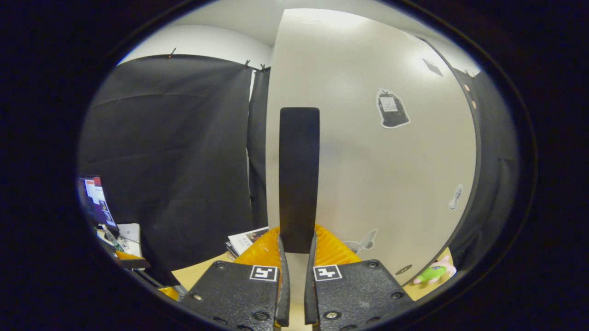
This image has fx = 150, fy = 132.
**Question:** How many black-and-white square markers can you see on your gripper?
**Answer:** I can see two black-and-white square markers on my gripper.

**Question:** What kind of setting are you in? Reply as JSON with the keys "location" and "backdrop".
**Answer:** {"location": "indoors", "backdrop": "large pale panel and black curtains"}

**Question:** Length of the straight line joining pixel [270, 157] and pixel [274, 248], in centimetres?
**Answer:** 10.3 centimeters.

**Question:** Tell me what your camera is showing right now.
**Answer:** My gripper is holding up a long, flat black object in front of a large pale panel with a few stickers or cutouts on it, with black curtains to the side.

